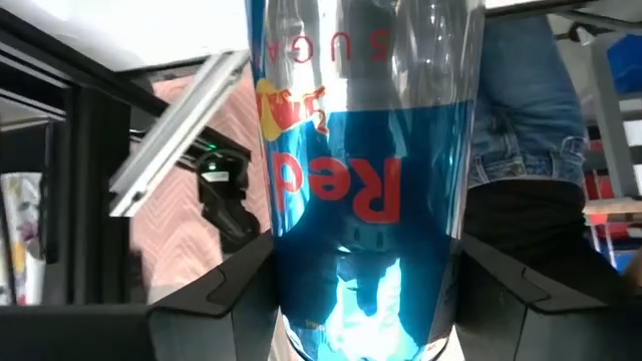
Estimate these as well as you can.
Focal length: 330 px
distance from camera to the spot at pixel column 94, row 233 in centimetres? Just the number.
21.6
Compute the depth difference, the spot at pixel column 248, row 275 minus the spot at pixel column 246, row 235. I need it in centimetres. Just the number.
-38.2
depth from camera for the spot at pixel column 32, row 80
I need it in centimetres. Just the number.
21.2
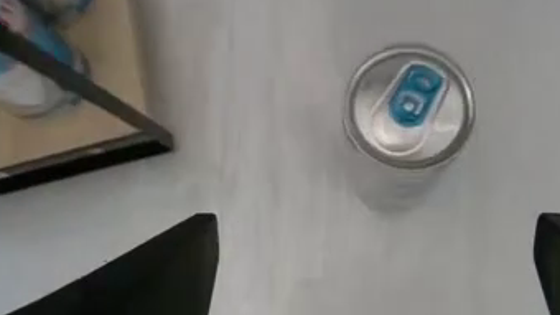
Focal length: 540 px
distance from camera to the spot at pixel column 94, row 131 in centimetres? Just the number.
31.4
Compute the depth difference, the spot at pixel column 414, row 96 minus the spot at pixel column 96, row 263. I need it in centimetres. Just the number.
-14.7
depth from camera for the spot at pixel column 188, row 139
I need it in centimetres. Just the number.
35.3
